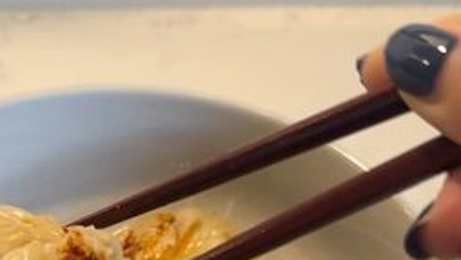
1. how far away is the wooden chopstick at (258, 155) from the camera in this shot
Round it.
roughly 17 in
